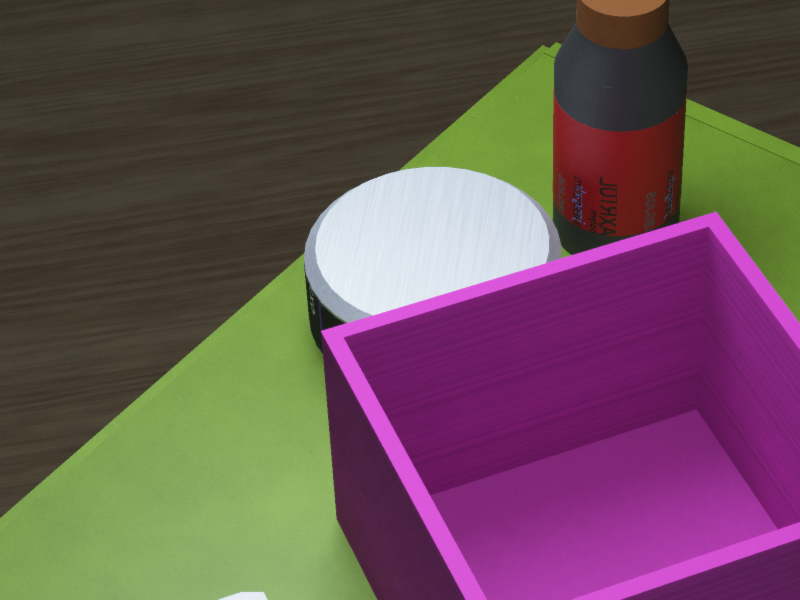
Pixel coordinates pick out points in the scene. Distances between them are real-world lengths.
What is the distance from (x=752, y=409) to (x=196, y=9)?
2.11 meters

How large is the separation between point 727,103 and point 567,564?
1.94m

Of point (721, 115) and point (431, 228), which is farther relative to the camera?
point (721, 115)

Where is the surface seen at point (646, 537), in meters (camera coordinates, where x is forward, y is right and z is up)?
(0.757, 0.076, -0.073)

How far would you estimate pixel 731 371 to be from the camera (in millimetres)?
756

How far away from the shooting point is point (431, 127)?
8.649 feet

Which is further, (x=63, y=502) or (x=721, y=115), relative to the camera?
(x=721, y=115)

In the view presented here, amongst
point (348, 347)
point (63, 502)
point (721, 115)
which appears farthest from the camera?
point (721, 115)

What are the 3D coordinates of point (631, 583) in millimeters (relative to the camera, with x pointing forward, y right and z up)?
(642, 60, -74)

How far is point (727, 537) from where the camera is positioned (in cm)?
75.5

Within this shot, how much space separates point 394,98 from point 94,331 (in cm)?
45.8

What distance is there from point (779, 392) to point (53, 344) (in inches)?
69.02

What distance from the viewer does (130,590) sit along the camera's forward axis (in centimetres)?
75.3

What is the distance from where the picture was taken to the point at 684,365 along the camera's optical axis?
2.553 ft

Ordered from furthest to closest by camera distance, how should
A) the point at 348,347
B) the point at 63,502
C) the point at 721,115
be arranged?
1. the point at 721,115
2. the point at 63,502
3. the point at 348,347

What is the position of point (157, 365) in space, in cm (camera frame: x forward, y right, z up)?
(239.2, -23.5, -6.4)

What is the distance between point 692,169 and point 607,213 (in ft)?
0.21

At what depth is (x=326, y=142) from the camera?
2.62 meters

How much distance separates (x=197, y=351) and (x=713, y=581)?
24.0cm

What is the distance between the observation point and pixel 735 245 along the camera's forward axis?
0.73 meters

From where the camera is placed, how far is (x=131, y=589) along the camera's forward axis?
75.3 centimetres

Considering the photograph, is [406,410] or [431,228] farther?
[431,228]

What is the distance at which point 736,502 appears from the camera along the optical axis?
0.77 meters
